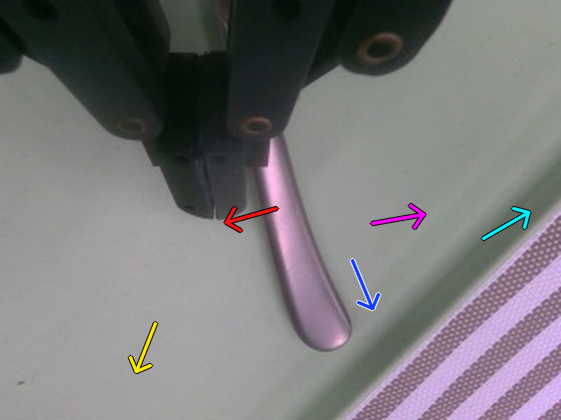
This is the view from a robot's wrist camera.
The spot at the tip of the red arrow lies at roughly 12 centimeters from the camera.
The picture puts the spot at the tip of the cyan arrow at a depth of 13 centimeters.
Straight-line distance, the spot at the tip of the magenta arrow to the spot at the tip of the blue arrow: 4 centimeters.
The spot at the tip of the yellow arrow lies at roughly 13 centimeters from the camera.
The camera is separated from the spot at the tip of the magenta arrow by 13 centimeters.
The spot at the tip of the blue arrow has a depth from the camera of 13 centimeters.
